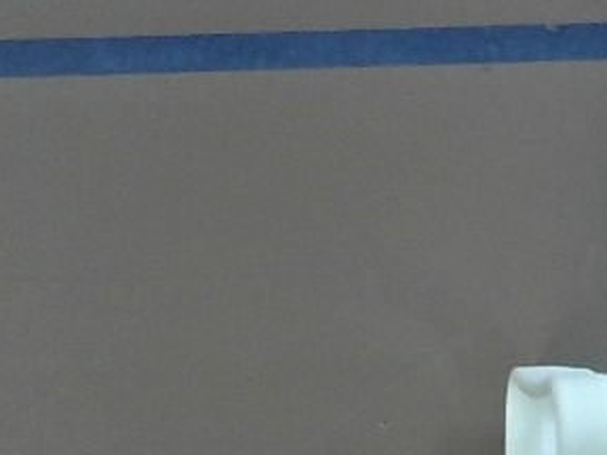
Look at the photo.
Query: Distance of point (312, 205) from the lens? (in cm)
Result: The camera is 25.3 cm from point (312, 205).
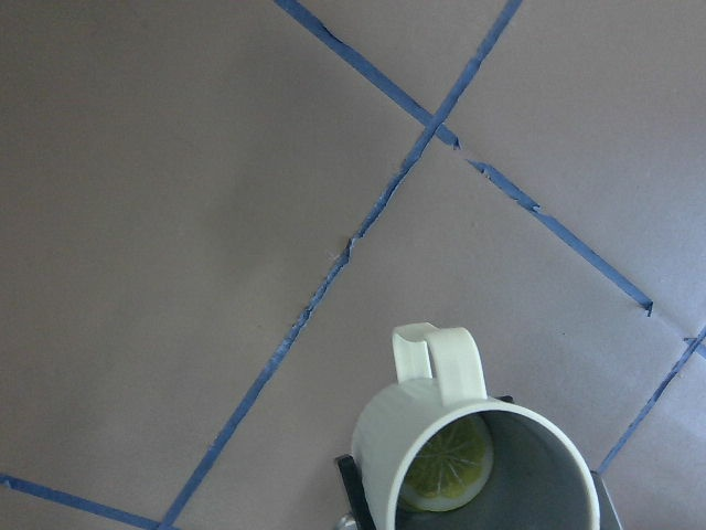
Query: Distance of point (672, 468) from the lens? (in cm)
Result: The camera is 59.8 cm from point (672, 468).
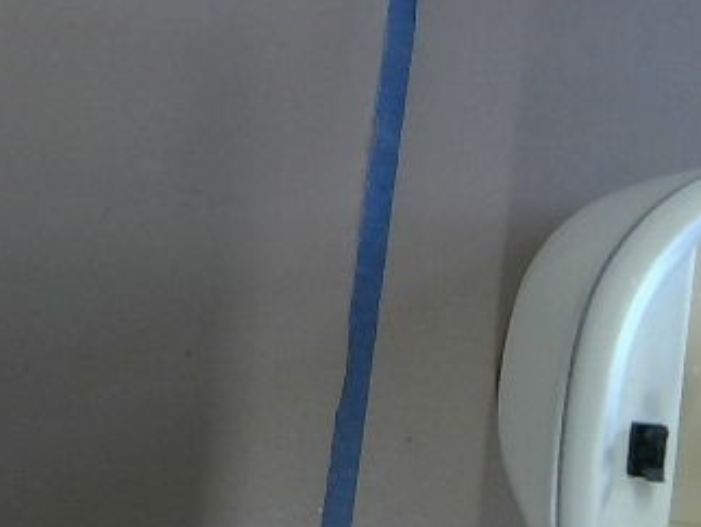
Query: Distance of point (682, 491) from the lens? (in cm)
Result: The camera is 34.7 cm from point (682, 491).
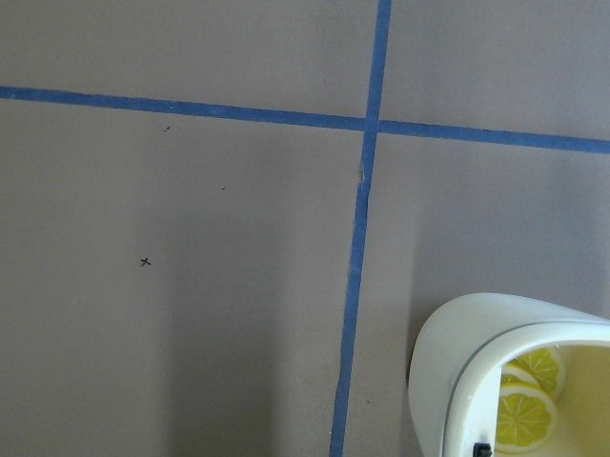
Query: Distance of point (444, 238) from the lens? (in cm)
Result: The camera is 34.0 cm from point (444, 238).
